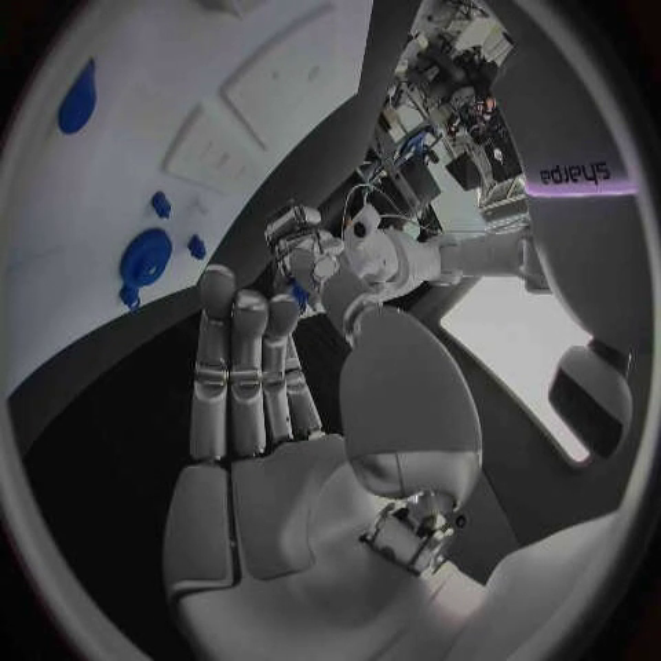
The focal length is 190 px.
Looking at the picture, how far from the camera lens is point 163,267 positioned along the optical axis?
0.489ft

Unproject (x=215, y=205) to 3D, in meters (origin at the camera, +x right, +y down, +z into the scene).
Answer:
(-0.138, -0.125, 0.191)

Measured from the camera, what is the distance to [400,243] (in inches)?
12.75

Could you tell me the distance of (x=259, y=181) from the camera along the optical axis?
0.761ft

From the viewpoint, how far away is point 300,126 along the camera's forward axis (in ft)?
0.61

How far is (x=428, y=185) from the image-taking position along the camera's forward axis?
1.07m

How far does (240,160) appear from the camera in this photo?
16.0 cm

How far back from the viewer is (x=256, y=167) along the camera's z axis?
0.643ft

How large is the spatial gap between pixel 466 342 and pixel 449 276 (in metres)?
1.83

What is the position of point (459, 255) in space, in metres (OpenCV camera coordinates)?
(0.337, -0.150, 0.380)

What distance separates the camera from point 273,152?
0.20 m

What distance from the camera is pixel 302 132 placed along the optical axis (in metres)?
0.20

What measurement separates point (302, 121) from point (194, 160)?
0.474 ft

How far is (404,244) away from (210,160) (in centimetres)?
32.9

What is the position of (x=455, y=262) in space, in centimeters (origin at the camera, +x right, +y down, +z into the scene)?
(32.8, -13.7, 38.9)
